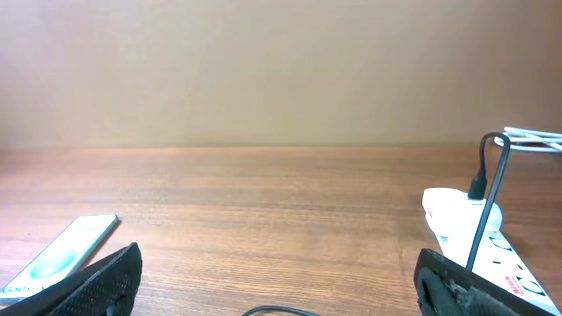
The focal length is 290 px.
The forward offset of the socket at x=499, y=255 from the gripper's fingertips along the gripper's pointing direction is fifteen centimetres.
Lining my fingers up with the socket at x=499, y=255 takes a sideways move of twenty-two centimetres right.
